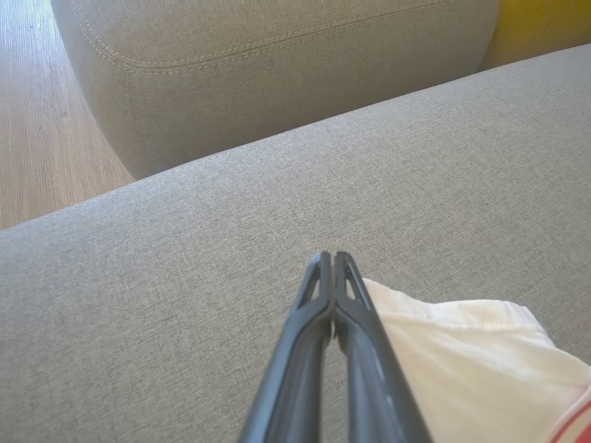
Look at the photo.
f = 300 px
Q: what is distance of pixel (94, 416) to the camera
Give it in cm. Leave out the unit.
A: 13.3
Q: Please tell me the depth of the white sleeve seen at (479, 363) as seen from the camera. Give it in cm. Leave out the unit.
A: 12.3
Q: How far off is pixel (493, 402) from whoever took this picture? Give it in cm. Leave out the unit.
A: 11.7
Q: is pixel (46, 150) closer than 100 centimetres to the camera
A: yes
Q: what depth is pixel (157, 76) at
Give it in cm. Leave out the unit.
A: 30.3
